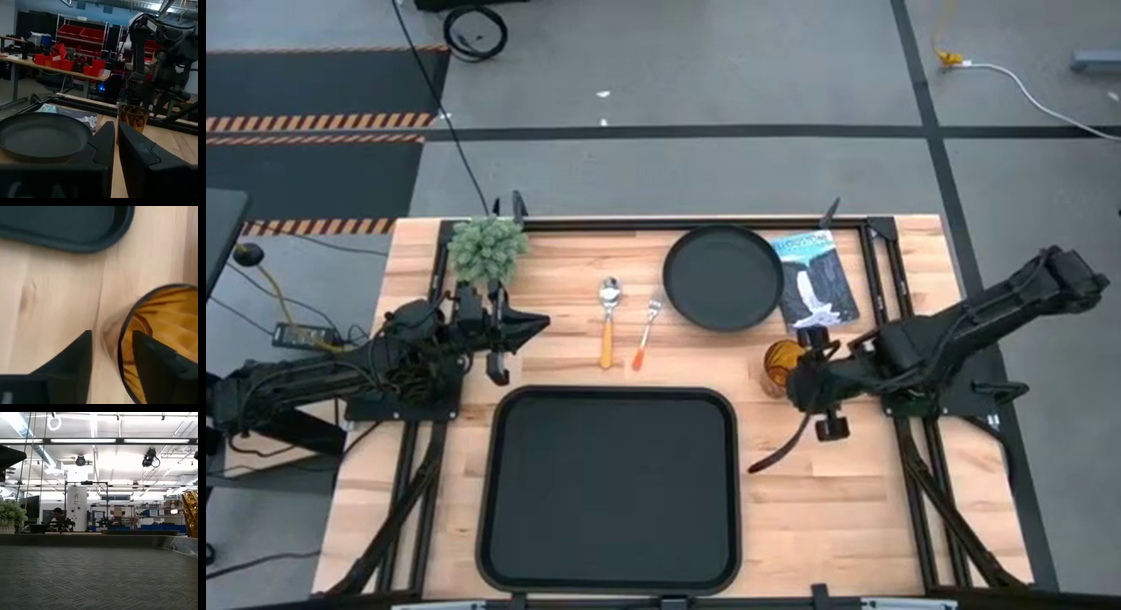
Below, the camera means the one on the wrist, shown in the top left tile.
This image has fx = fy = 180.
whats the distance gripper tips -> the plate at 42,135 44cm
